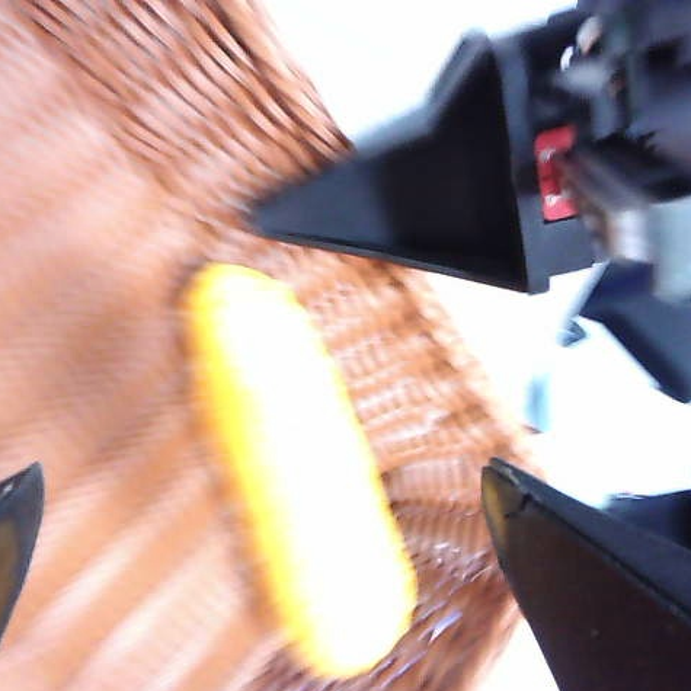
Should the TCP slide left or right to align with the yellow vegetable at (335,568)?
Right.
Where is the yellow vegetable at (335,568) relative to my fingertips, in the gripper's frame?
Right 0.026 m, down 0.086 m and forward 0.081 m.
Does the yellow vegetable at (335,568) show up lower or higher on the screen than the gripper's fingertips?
Lower.
